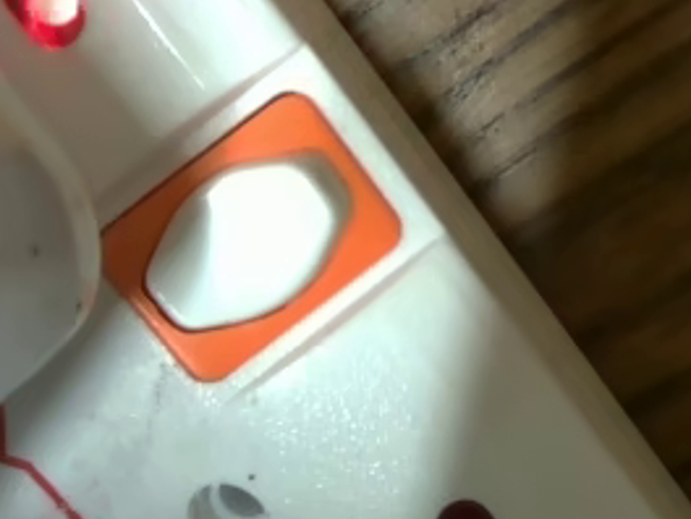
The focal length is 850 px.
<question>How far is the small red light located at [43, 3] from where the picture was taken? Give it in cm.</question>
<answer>Approx. 6.8 centimeters.</answer>
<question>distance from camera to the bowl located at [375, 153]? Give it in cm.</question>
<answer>I can't see the bowl here.</answer>
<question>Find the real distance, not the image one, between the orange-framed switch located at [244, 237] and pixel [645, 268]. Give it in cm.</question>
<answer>Approx. 4.3 centimeters.</answer>
